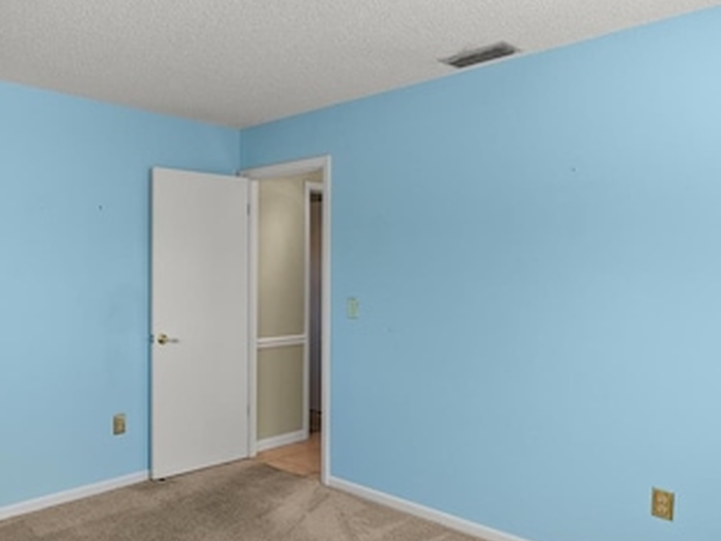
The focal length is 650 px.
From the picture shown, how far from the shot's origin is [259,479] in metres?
4.22

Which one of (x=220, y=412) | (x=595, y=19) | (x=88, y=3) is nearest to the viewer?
(x=88, y=3)

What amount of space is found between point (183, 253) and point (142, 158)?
68 cm

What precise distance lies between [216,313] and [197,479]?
1117 mm

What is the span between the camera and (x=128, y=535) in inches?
128

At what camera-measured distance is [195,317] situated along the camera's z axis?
14.2ft

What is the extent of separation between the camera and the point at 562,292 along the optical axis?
3212mm

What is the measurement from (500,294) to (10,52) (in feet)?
8.81

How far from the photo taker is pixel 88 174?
380 centimetres

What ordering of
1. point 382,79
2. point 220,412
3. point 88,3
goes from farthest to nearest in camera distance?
point 220,412 > point 382,79 > point 88,3

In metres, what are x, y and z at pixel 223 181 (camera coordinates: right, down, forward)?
(-0.99, -0.63, 4.49)

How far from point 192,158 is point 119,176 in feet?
2.06

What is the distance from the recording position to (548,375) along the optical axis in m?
3.25

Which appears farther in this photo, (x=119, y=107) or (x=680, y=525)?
(x=119, y=107)

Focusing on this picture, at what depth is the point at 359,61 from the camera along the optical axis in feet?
10.9

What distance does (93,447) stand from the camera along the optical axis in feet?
12.5

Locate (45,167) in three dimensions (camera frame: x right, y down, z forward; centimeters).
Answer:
(-185, -60, 358)

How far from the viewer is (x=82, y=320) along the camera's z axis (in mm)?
3780

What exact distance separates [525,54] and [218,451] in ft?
10.4

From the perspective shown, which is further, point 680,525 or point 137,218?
point 137,218

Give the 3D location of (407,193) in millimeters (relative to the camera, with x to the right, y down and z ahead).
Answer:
(242, -443, 3790)

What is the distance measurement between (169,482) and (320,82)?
8.74ft

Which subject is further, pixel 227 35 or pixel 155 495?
pixel 155 495
